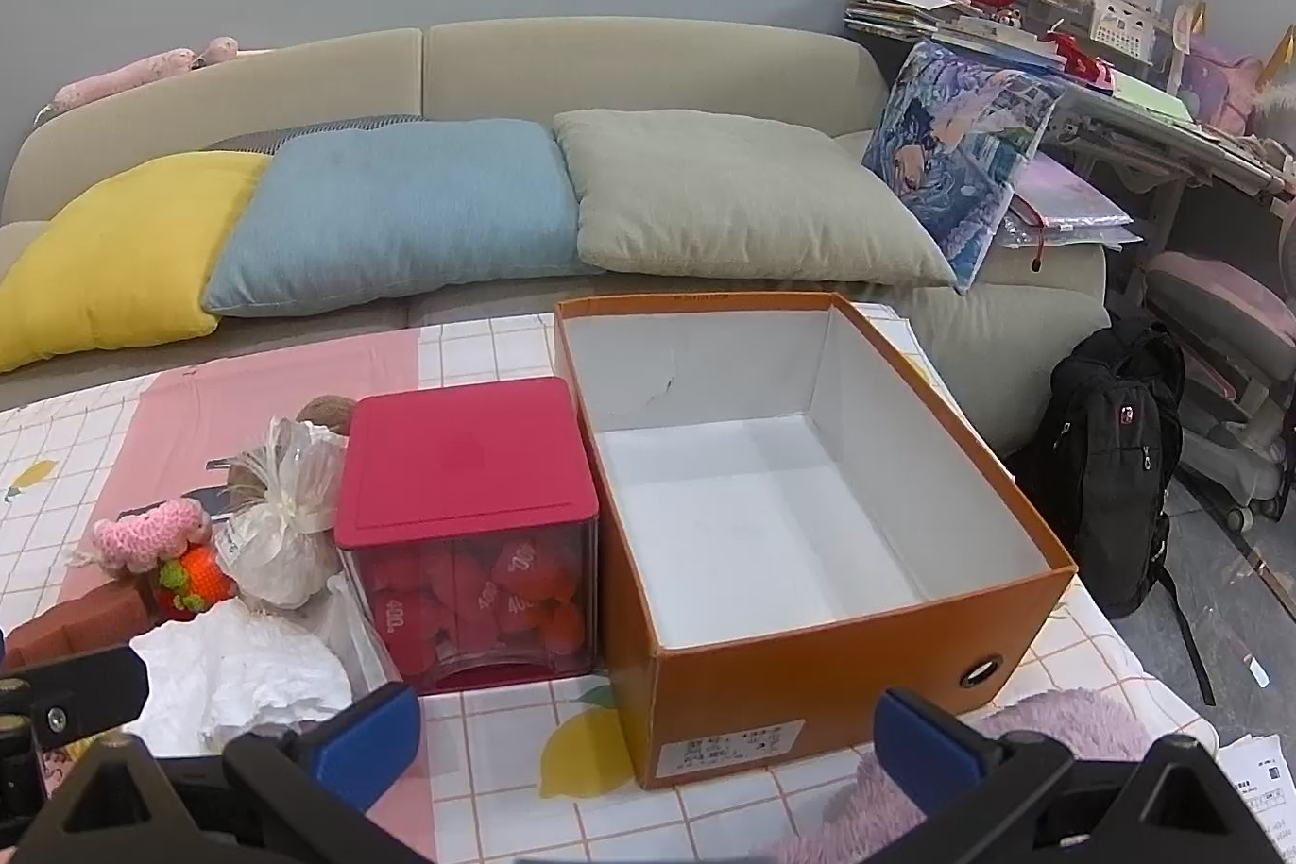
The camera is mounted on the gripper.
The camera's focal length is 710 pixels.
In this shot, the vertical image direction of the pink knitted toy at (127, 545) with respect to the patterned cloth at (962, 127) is down.
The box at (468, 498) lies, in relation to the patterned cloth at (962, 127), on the left side of it in the image.
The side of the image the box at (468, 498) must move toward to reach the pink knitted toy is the left.
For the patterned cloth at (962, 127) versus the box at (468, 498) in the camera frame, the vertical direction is up.
